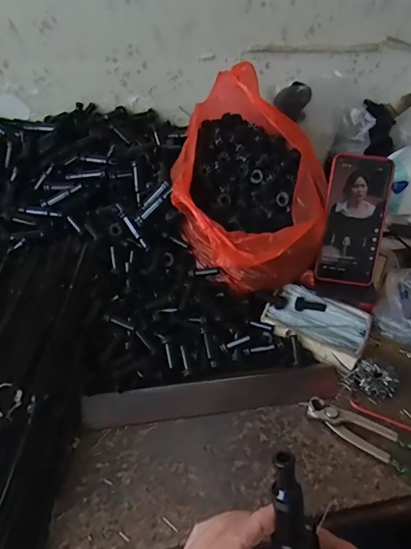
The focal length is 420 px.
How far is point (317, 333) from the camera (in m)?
0.535
